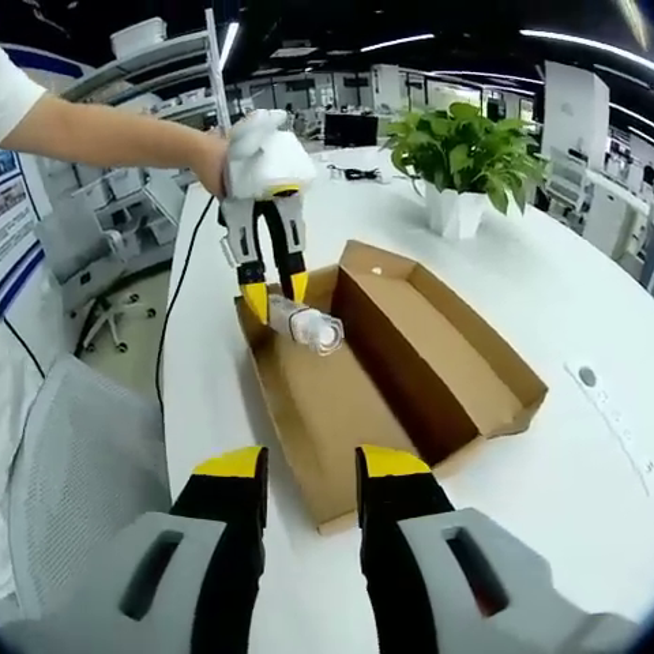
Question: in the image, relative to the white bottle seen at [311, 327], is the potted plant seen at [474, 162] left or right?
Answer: right

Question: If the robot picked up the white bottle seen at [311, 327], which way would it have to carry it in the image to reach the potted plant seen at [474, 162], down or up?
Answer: up

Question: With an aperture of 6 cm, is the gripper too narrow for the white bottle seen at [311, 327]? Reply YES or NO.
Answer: NO

